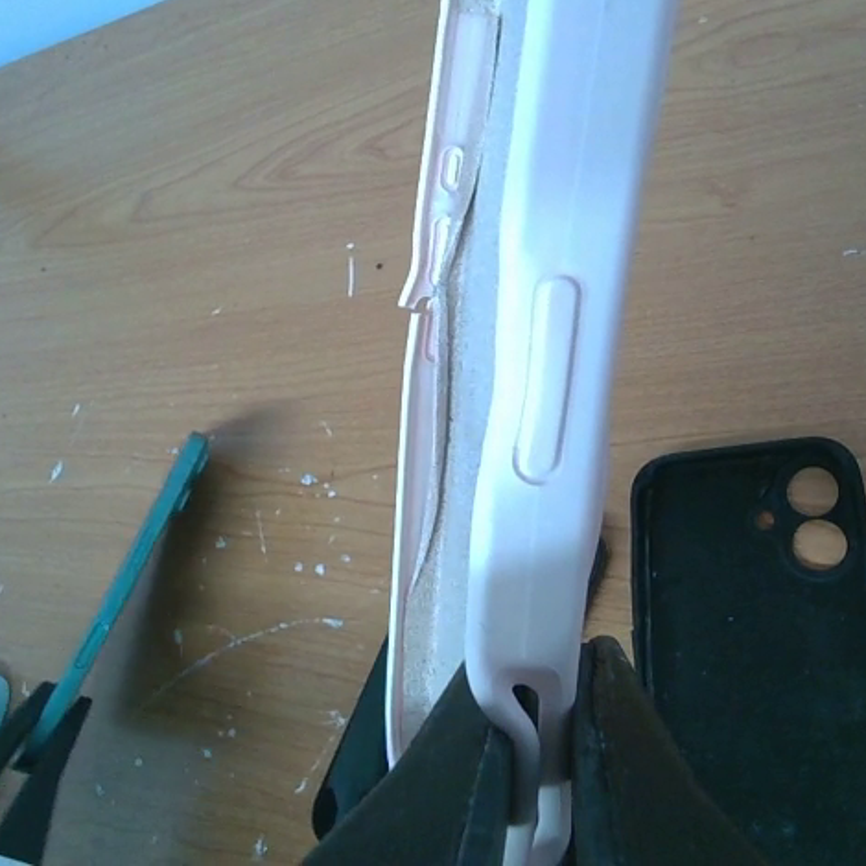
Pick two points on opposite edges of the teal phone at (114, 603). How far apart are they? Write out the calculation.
Real size ≈ 15.0 cm
Opposite edges: (32, 760), (204, 436)
Size in pixels = sqrt((204 - 32)^2 + (760 - 436)^2) = 367 px
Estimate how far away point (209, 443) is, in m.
0.37
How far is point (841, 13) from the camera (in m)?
0.29
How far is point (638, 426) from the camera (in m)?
0.27
